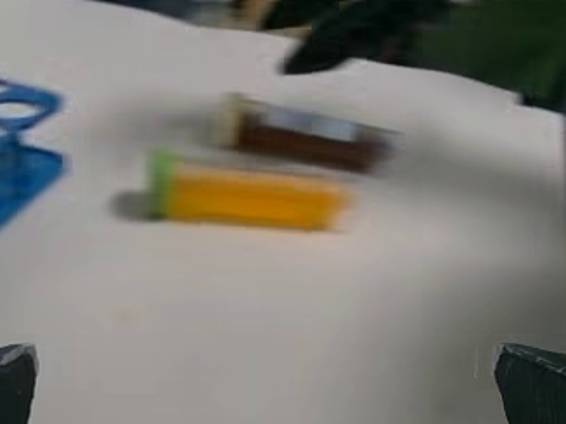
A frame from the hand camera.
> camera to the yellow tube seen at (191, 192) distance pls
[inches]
From the lens, the yellow tube seen at (191, 192) is about 14.3 in away.
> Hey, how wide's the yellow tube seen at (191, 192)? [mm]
The estimated width of the yellow tube seen at (191, 192) is 29 mm.
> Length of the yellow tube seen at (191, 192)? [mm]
The length of the yellow tube seen at (191, 192) is about 104 mm.
